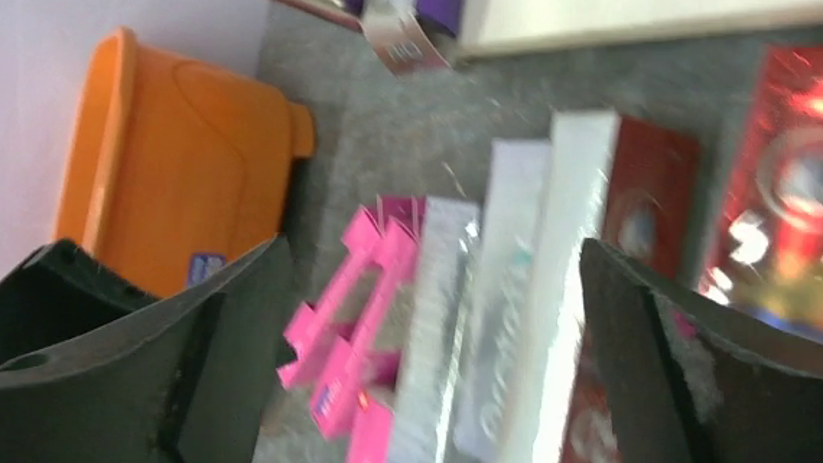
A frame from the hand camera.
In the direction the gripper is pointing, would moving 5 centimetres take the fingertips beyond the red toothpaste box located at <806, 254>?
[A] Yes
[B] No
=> [A] Yes
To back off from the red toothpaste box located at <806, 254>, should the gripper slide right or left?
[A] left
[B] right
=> [A] left
